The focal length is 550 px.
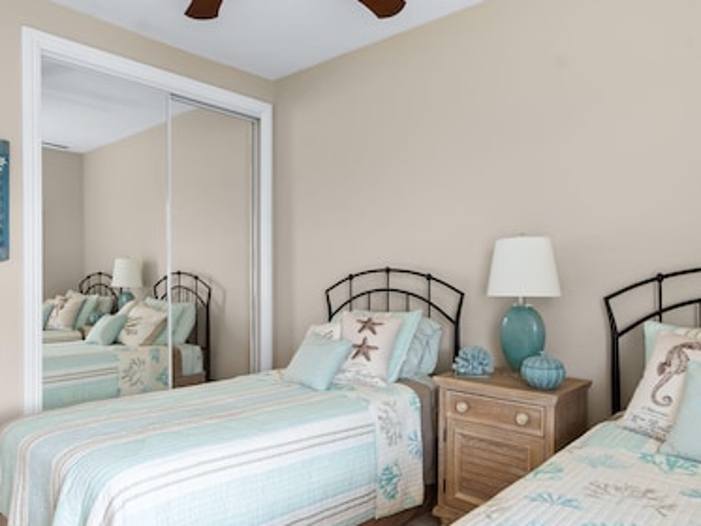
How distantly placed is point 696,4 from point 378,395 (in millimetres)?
2205

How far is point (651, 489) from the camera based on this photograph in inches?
57.3

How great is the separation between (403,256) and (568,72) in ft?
4.49

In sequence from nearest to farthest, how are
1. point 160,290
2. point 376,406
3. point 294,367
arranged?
1. point 376,406
2. point 294,367
3. point 160,290

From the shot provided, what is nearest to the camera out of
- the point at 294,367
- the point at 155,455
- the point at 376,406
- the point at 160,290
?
the point at 155,455

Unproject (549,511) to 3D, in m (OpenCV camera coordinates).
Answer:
(0.47, 0.59, 1.31)

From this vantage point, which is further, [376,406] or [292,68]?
[292,68]

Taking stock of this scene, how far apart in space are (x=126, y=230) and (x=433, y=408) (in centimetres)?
215

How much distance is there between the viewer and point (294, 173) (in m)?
4.04

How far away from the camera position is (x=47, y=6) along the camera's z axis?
296 cm

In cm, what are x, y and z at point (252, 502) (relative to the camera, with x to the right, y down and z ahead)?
(-33, 81, 188)

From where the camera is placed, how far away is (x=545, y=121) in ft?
9.10

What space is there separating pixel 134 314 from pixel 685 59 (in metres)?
3.24

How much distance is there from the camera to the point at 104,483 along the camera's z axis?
1611mm

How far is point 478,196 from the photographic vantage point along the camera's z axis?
3033mm

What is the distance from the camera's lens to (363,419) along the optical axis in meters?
2.38

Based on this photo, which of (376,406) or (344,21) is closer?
(376,406)

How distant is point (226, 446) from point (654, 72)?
2385 mm

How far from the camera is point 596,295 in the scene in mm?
2605

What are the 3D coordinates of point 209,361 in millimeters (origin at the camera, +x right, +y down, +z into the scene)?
(-983, 683, 3816)

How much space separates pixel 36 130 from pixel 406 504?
2.69m

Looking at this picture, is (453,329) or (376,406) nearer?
(376,406)

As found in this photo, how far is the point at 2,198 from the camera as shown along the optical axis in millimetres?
2793
